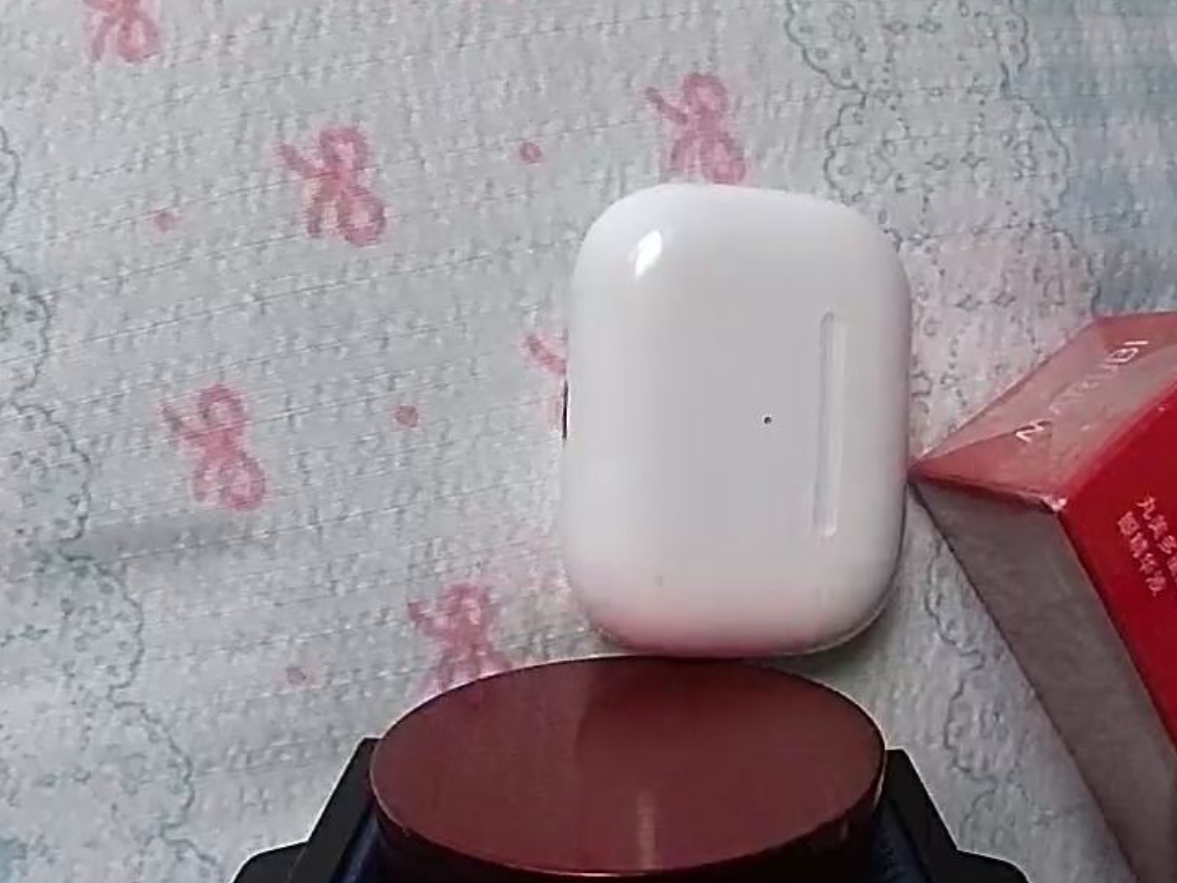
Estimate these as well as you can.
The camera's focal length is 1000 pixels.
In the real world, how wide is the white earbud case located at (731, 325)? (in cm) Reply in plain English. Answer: 4.1 cm, roughly.
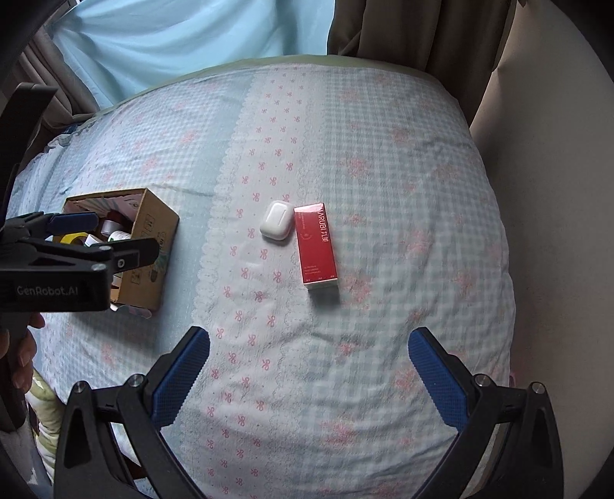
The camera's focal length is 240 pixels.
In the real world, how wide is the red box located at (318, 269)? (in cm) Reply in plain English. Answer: 4.1 cm, roughly.
